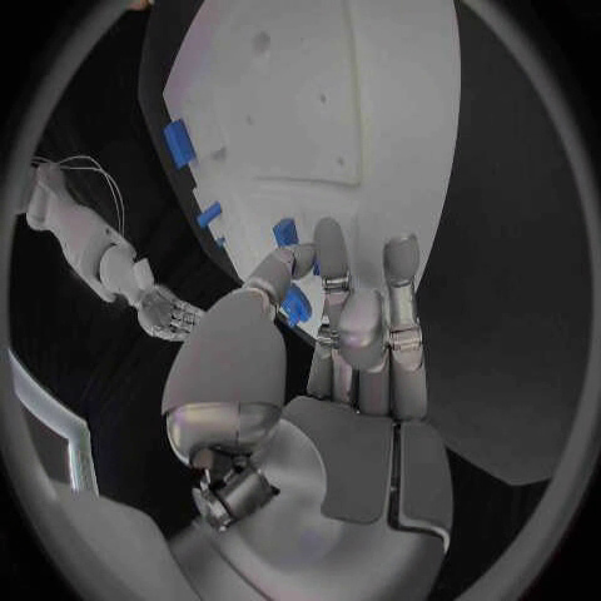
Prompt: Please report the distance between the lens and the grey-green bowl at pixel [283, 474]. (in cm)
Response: I don't see a grey-green bowl.

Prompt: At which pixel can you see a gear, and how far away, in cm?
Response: I don't see the gear anywhere in the frame.

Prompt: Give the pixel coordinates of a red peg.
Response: I can't answer that: there isn't a red peg in the photo.

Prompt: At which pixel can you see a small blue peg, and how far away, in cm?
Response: [296, 307], 23.8cm

